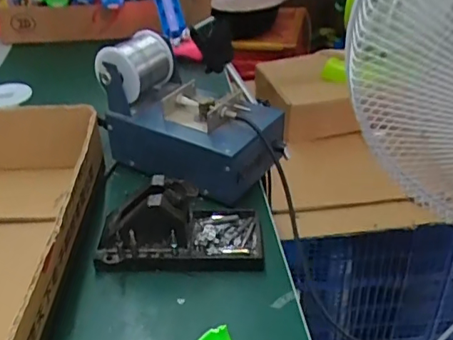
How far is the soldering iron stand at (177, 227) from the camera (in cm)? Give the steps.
Edges: (97, 247), (264, 249)
Physical size ≈ 16.1 cm
Apparent size = √((264 - 97)² + (249 - 247)²) = 167 px
Focal length ≈ 510 px
Depth = focal length · physical size / apparent size = 510 · 16.1 / 167 = 49.2 cm
